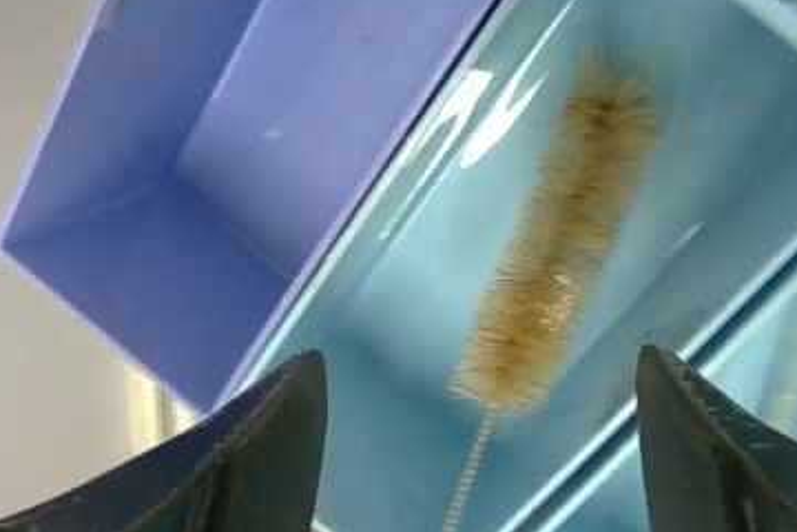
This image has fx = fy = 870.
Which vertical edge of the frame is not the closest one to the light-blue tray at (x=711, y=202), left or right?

left

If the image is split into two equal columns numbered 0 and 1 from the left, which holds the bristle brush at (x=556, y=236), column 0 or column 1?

column 1

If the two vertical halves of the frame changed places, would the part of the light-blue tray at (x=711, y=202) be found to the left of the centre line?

yes

